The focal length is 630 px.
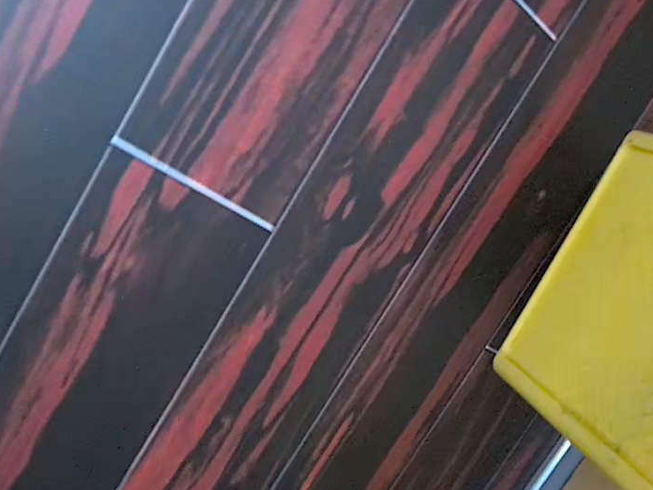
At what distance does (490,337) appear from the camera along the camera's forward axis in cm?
53.5

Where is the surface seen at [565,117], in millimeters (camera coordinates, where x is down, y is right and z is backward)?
(-94, 192, -481)

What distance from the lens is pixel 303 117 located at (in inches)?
16.83

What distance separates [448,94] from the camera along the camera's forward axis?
1.470 feet

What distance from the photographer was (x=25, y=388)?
44.8cm

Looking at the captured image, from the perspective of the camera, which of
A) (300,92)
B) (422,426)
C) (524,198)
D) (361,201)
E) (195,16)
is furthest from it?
(422,426)

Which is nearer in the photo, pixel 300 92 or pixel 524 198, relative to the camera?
pixel 300 92

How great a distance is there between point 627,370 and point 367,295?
0.211 meters

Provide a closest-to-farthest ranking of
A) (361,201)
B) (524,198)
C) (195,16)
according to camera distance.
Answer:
(195,16) → (361,201) → (524,198)

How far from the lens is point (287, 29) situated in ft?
1.337

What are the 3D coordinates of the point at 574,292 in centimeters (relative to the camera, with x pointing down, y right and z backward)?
(2.9, 16.0, -37.9)

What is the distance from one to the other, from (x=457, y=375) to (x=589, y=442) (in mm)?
218

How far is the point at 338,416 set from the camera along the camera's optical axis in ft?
1.694

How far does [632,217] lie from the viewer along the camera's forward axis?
36.3 cm

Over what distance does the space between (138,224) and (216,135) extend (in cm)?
7.1

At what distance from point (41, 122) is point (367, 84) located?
189 mm

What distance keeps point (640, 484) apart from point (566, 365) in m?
0.087

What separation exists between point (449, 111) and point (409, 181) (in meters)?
0.055

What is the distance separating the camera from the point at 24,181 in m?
0.402

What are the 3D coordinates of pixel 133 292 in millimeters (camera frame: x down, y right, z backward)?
(31, -117, -440)

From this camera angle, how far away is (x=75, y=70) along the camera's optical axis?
1.277ft

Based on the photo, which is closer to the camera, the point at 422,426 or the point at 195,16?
the point at 195,16
